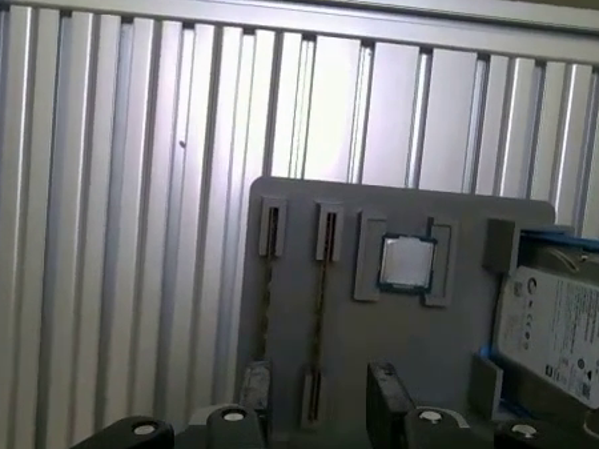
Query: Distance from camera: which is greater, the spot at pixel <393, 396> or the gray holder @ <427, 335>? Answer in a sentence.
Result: The gray holder @ <427, 335> lies farther out.
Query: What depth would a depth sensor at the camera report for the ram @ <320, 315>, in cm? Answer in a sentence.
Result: It's 34.7 centimetres away.
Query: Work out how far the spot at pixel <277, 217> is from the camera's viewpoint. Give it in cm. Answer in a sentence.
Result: The spot at pixel <277, 217> sits about 32.8 centimetres away.
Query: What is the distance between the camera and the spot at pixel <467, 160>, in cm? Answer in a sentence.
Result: It's roughly 36.1 centimetres from the lens.
